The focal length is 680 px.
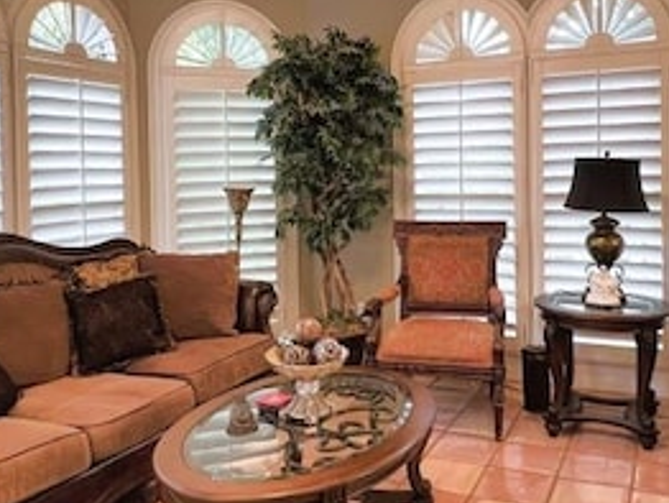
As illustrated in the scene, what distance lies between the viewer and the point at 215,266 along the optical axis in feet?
12.5

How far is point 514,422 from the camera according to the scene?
3.74m

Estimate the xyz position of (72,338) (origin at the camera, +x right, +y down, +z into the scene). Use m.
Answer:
(-1.19, 0.38, 3.26)

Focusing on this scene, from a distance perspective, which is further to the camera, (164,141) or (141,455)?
(164,141)

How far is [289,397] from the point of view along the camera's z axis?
8.56 ft

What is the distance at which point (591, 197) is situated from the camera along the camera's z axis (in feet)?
11.0

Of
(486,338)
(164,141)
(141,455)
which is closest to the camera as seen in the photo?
(141,455)

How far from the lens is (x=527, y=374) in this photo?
3.82m

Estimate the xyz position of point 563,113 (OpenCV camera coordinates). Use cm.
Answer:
(140, -85, 398)

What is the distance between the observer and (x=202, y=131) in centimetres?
460

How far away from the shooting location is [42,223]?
393 cm

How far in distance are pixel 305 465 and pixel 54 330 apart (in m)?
1.58

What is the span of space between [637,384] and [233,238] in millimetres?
2683

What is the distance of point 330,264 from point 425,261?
0.77 metres

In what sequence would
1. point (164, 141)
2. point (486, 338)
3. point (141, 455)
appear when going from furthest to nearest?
point (164, 141) > point (486, 338) > point (141, 455)

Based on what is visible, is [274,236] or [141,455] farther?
[274,236]

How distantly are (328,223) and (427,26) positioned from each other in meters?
1.47

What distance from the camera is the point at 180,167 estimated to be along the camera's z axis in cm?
459

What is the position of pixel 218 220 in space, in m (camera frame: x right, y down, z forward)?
(-0.78, -0.23, 4.70)

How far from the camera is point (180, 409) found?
3.05 meters

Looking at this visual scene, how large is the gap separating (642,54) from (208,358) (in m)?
2.91

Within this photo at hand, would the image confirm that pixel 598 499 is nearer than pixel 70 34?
Yes

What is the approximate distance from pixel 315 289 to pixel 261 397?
2412mm
